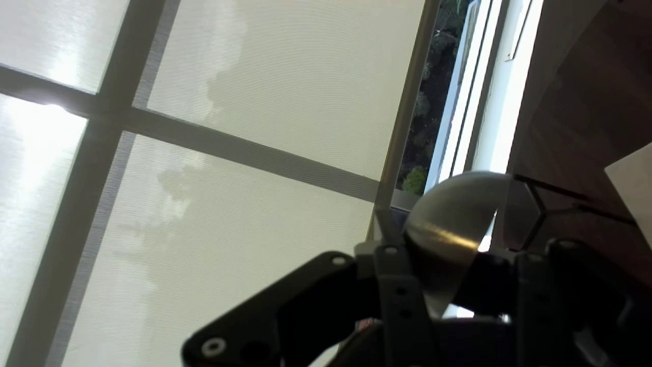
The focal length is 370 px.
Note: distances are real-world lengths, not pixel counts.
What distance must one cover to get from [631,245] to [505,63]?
783mm

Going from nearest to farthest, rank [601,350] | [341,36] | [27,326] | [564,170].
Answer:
1. [601,350]
2. [564,170]
3. [27,326]
4. [341,36]

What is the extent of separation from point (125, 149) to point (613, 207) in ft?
2.740

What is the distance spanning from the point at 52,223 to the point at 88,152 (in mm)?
153

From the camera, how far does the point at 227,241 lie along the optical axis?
0.817 metres

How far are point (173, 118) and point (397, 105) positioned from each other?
0.528 metres

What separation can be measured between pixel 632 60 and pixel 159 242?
2.801 feet

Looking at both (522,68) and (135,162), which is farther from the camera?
(522,68)

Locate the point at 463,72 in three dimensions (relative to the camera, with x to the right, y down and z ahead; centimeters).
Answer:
(42.9, -36.1, 118.8)

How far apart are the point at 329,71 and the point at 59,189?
623 mm

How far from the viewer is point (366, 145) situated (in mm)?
911

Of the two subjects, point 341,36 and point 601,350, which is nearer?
point 601,350

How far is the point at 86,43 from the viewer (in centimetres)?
76.7

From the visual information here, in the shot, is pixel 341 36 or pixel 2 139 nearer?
pixel 2 139

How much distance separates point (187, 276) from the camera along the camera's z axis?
0.793 metres

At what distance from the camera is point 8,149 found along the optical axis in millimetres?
721

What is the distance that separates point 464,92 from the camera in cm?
114.3

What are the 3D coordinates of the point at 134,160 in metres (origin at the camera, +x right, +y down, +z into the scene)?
(-0.403, -0.053, 0.778)

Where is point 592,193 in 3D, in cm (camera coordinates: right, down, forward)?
(34.5, 1.0, 48.8)

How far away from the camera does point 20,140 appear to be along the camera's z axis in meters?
0.727

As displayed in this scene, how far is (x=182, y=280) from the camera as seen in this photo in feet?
2.593

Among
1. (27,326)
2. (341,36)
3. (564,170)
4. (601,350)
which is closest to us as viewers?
(601,350)

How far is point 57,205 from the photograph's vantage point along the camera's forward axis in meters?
0.738
